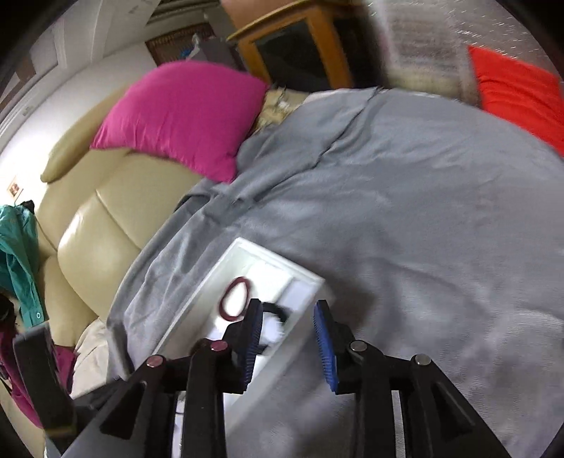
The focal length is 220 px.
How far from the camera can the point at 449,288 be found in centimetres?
17.6

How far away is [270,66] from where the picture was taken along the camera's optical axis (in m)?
0.651

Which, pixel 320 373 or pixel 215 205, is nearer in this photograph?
pixel 320 373

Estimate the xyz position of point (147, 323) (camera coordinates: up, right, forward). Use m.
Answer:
(-0.133, -0.244, 0.310)

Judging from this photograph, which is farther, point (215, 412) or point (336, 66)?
point (336, 66)

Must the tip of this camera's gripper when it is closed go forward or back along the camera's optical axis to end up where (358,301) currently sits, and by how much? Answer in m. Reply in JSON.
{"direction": "forward", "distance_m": 0.075}

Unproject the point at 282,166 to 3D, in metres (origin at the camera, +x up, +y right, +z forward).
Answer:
(0.162, -0.006, 0.408)

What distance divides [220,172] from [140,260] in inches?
9.89

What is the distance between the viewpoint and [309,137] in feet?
1.351

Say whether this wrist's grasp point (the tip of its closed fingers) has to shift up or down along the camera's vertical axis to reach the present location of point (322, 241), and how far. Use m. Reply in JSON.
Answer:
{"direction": "up", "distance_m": 0.045}

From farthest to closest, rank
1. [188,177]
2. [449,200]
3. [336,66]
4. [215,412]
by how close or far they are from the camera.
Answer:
[336,66] → [188,177] → [449,200] → [215,412]

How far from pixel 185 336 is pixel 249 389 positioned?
13.6 centimetres

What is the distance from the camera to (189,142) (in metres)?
0.365

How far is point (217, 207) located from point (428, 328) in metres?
0.385

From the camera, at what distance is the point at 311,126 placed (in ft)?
1.354

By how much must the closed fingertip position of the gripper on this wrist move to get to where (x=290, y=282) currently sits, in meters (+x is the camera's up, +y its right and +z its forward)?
(0.000, 0.005, 0.105)

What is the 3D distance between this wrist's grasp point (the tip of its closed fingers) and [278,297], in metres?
0.103

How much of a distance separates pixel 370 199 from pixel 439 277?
153 mm

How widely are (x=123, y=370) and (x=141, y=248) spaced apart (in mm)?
260

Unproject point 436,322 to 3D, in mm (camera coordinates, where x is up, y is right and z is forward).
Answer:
(-71, 144, 161)

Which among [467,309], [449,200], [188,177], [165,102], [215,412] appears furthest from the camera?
[188,177]

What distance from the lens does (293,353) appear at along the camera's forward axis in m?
0.188

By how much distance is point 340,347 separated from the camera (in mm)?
78

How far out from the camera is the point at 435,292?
0.180m

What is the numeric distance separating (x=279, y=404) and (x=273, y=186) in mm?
358

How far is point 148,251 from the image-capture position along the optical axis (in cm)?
39.0

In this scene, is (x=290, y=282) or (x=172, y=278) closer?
(x=290, y=282)
